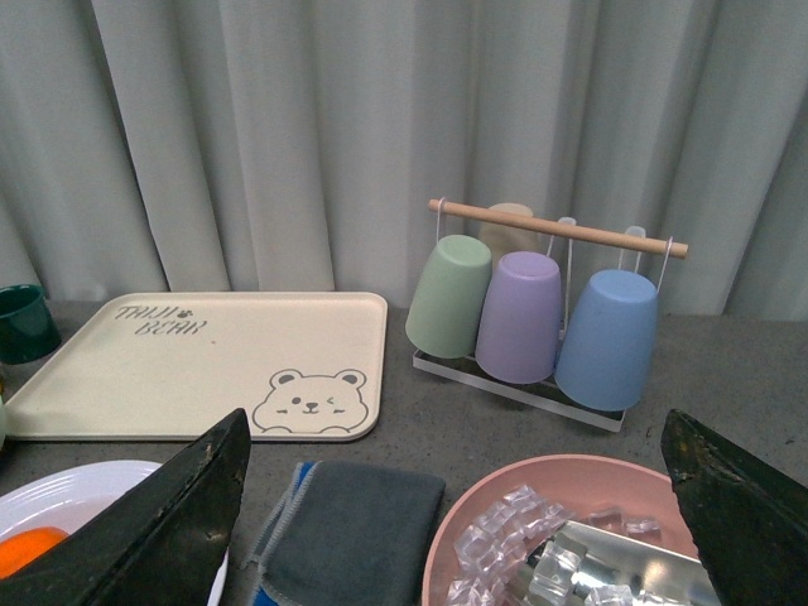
To measure how far the orange @ (27, 546) is from the gripper, holding the tape's zero end at the gripper, which way would the tape run as seen from the camera, left or right?
Left.

Seen from the wrist camera, if a straight sideways move brings the gripper against the orange @ (27, 546), which side of the orange @ (27, 546), left or right, stays untouched?
Left.

